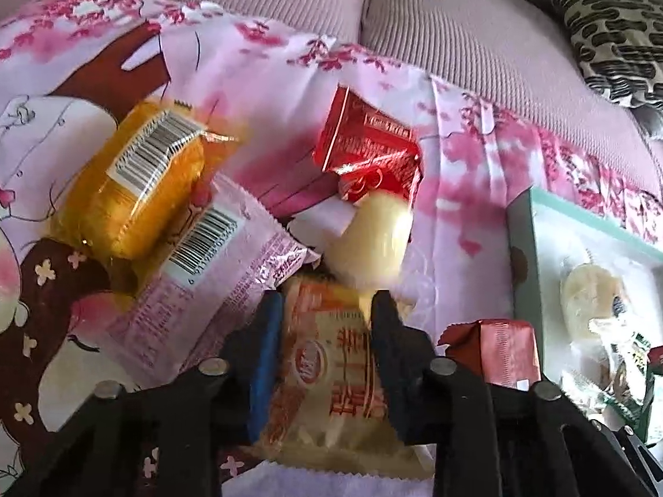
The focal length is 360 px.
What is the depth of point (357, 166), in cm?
17.4
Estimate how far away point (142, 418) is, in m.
0.063
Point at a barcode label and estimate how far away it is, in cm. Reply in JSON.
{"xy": [140, 183], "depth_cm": 13.5}
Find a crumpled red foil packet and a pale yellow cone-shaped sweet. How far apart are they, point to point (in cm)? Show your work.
Crumpled red foil packet: pixel (371, 149), depth ~ 17.8 cm
Pale yellow cone-shaped sweet: pixel (377, 235), depth ~ 16.5 cm
Gap across the image ~ 4.3 cm
Depth gap = 17.8 - 16.5 = 1.3 cm
Distance = sqrt(gap across the image**2 + depth gap**2) = sqrt(4.3**2 + 1.3**2) = 4.5 cm
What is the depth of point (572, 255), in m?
0.237
